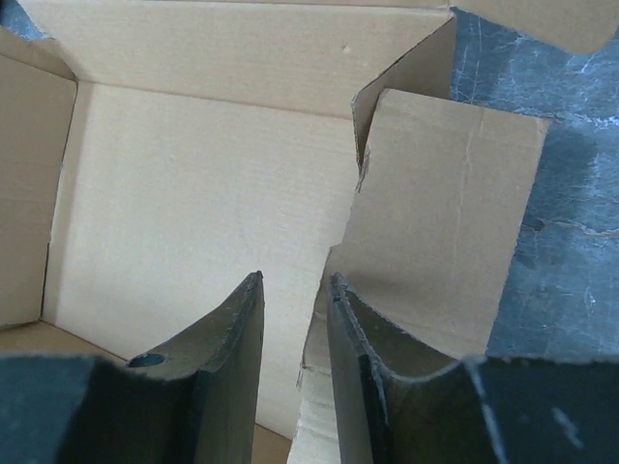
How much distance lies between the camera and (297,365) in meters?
0.230

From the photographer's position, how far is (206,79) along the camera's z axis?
239mm

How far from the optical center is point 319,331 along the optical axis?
14.6 centimetres

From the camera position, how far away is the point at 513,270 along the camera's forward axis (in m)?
0.191

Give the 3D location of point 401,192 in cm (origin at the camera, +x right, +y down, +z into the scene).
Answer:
(3.2, -1.3, 14.5)

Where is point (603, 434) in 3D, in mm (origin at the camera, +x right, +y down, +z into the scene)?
(22, 15, 31)

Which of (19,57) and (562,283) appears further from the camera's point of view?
(19,57)

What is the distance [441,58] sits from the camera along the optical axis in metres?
0.171

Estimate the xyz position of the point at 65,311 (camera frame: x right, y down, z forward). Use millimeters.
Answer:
(-176, 57, 294)

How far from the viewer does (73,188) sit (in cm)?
29.4

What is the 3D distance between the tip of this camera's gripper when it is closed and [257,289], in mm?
27

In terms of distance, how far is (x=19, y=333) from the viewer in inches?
11.13

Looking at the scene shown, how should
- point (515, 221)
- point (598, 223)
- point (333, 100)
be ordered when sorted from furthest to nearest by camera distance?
point (333, 100) → point (598, 223) → point (515, 221)

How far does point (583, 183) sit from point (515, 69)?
5.9cm

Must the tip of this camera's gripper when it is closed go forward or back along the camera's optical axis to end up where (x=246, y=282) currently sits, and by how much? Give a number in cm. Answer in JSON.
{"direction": "back", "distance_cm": 1.9}

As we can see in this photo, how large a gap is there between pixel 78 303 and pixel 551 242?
0.293 metres

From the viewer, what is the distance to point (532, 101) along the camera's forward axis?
0.189 meters

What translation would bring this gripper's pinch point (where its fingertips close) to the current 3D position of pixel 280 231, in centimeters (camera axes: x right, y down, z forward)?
(-1.1, -1.8, 8.6)

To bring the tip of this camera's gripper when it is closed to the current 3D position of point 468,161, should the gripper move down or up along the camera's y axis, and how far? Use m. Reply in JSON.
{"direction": "up", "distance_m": 0.041}

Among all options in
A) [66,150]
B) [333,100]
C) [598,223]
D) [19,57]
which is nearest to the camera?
[598,223]

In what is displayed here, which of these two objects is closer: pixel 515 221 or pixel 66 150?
pixel 515 221

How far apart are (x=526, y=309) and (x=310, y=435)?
111mm

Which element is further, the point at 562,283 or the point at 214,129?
the point at 214,129

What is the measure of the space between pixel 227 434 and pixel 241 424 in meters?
0.018

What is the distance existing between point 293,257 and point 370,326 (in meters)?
0.139

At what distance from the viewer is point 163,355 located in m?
0.076

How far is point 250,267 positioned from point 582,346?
0.165 meters
